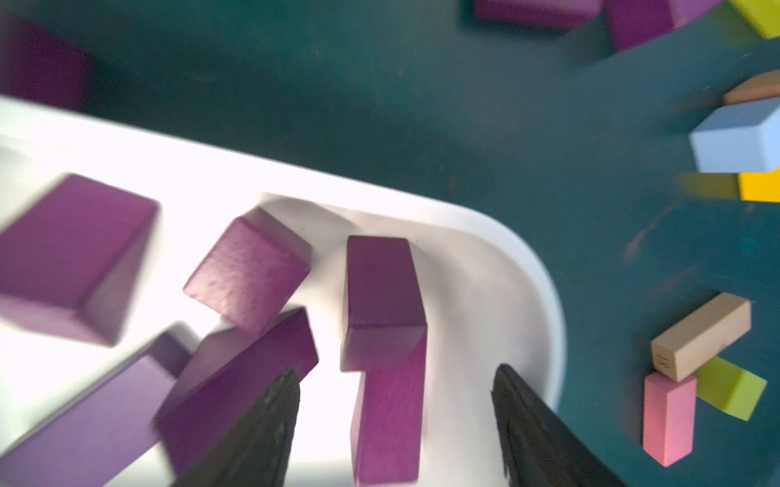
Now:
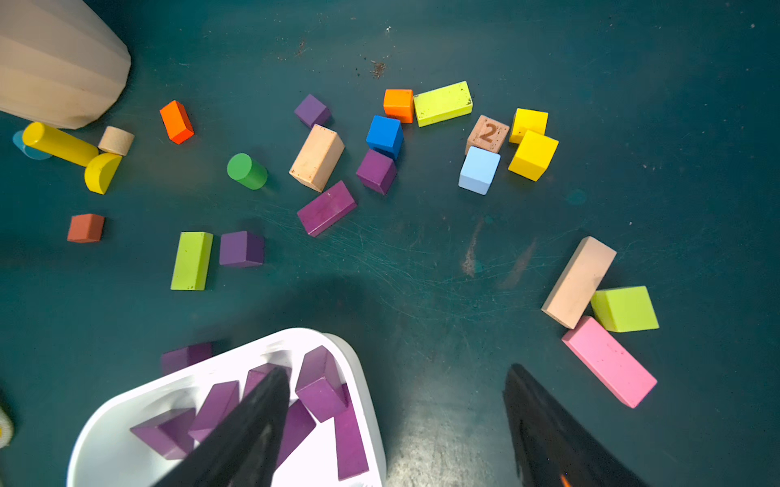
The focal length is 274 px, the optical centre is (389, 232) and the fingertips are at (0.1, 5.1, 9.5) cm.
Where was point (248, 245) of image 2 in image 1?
out of view
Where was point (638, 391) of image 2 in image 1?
[676, 454]
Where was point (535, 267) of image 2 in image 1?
[676, 294]
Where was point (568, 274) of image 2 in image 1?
[712, 327]
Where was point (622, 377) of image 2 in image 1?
[676, 440]
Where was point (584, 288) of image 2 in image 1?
[710, 349]
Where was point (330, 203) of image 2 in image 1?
out of view
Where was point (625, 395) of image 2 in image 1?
[667, 454]
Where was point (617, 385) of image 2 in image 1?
[669, 445]
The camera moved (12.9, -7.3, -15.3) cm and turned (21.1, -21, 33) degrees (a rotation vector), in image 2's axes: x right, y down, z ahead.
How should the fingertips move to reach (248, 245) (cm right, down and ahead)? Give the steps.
In image 1: out of view, so can't triangulate
Depth ≈ 28.1 cm
Right of the camera = (x − centre x) × depth / focal length = (248 − 389) × 28.1 / 274 = -14.5 cm
Down from the camera = (y − centre y) × depth / focal length = (245 − 232) × 28.1 / 274 = 1.3 cm
From the fingertips = (right, down, depth) − fingertips = (-14.5, 1.3, 28.1) − (0.1, 5.1, 9.5) = (-14.6, -3.8, 18.6) cm
If I closed now, would that point be between the fingertips? no
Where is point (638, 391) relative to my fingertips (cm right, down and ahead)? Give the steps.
In image 1: (676, 454)
Lens distortion: small
With the camera's turn undone = (676, 454) rotated by (-21.1, 21, -33) degrees = (1970, 477)
Parallax in x = 1970 − 638 = 1332 px
Pixels from centre = 1970 − 389 = 1581 px
Depth = (focal length × move right − pixels from centre × move ahead) / parallax = (274 × 12.9 − 1581 × (-15.3)) / 1332 = (3534.6 − (-24189.3)) / 1332 = 27723.9 / 1332 = 20.8 cm
Right of the camera ≈ 18.9 cm
Down from the camera ≈ 11.4 cm
From the fingertips = (right, down, depth) − fingertips = (18.9, 11.4, 20.8) − (0.1, 5.1, 9.5) = (18.8, 6.3, 11.3) cm
If I closed now, would that point be between the fingertips? no
